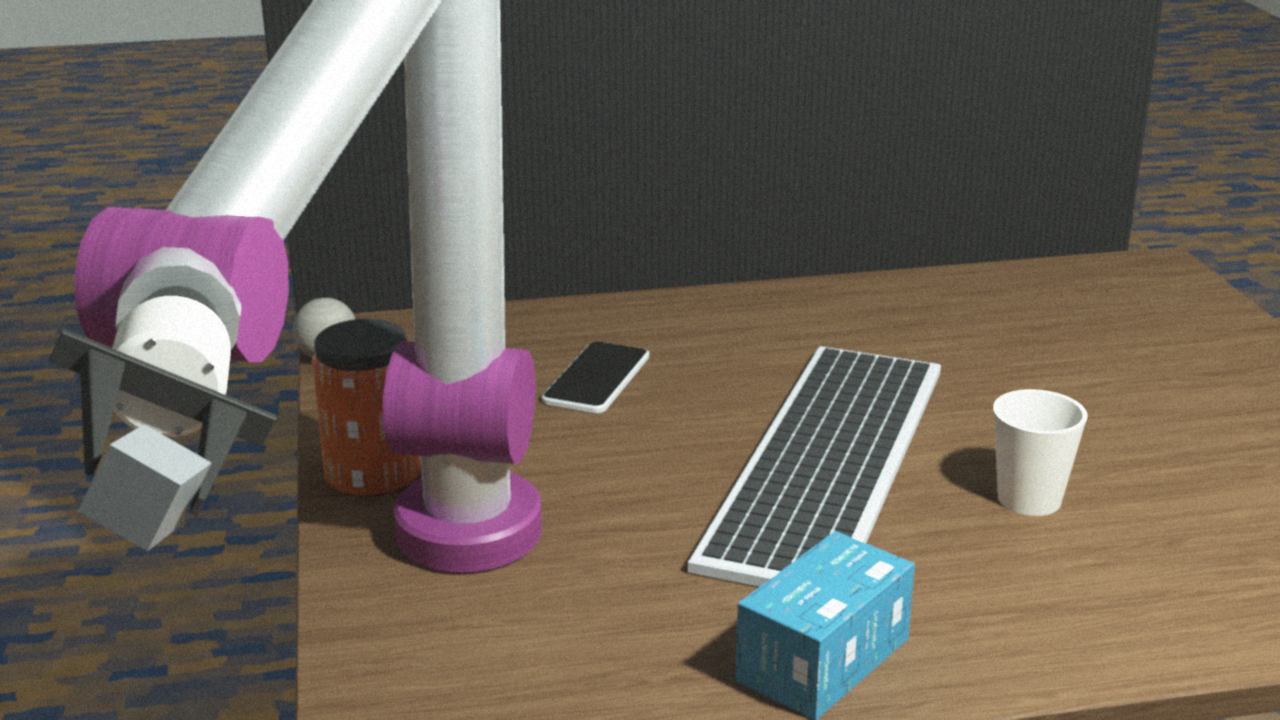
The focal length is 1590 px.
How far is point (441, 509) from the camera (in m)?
1.338
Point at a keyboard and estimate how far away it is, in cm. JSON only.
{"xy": [818, 464], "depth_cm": 146.1}
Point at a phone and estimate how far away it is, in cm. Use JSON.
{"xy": [595, 377], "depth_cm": 163.8}
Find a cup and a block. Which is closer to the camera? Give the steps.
Cup: at (1035, 453), depth ≈ 137.3 cm
Block: at (144, 487), depth ≈ 75.2 cm
Comparison: 75.2 < 137.3
Answer: block
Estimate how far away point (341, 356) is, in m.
1.381
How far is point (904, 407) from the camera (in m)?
1.557
